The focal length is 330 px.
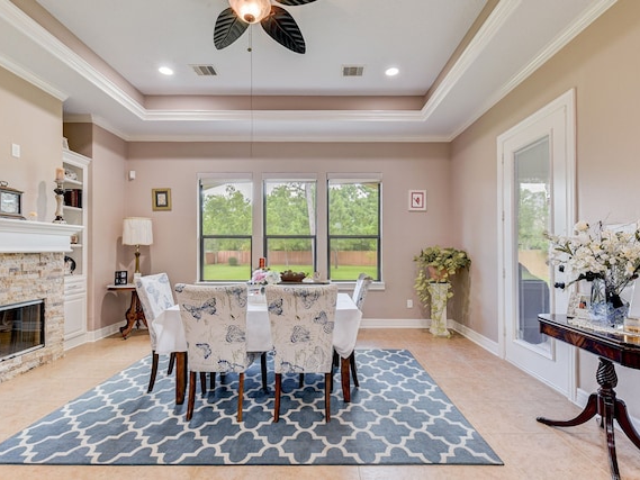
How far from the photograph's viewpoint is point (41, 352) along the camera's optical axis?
3399 millimetres

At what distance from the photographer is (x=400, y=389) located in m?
2.82

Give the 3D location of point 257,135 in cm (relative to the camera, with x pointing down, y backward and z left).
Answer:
(-157, -488, 95)

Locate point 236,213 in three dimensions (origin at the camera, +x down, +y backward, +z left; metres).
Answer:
(-0.42, -5.07, 1.30)

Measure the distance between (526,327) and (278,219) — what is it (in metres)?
3.48

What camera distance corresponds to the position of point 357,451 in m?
1.98

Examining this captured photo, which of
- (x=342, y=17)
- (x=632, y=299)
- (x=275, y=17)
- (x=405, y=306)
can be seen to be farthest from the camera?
(x=405, y=306)

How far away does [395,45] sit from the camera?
129 inches

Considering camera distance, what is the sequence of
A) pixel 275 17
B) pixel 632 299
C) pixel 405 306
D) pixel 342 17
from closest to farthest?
pixel 632 299
pixel 275 17
pixel 342 17
pixel 405 306

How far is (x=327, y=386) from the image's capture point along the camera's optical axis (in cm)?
232

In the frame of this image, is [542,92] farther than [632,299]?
Yes

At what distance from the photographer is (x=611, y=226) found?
7.19 ft

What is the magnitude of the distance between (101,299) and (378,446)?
407cm

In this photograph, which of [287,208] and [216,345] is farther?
[287,208]

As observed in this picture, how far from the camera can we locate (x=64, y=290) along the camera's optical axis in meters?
3.83

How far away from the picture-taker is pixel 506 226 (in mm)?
3489

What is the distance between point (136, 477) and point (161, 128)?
4.24 metres

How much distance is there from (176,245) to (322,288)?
11.5 feet

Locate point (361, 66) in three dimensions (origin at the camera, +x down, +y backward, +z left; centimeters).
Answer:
(-196, -368, -47)

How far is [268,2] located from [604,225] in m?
2.77

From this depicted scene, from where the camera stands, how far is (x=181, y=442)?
208 cm

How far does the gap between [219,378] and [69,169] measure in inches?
129

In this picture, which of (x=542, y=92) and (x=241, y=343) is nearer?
(x=241, y=343)
